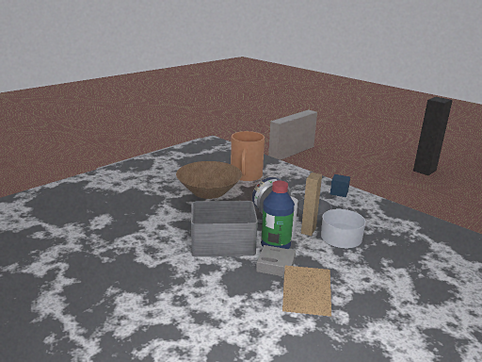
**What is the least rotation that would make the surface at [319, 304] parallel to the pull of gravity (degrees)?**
74

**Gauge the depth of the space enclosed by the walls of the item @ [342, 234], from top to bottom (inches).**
1.4

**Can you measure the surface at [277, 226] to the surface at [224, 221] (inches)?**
5.1

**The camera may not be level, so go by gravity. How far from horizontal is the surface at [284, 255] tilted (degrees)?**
1

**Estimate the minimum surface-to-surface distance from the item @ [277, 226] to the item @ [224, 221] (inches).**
0.6

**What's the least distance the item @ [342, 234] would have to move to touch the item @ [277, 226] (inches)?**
2.8

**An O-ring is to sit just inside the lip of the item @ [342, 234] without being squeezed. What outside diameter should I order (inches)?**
3.3

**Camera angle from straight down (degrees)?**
65

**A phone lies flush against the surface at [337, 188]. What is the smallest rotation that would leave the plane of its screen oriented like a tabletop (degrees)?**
90

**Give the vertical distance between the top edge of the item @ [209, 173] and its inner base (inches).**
1.7

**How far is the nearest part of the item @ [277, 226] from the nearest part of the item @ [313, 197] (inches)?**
1.6

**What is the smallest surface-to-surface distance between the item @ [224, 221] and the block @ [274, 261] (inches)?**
0.6

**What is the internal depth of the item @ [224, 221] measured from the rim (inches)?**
2.8

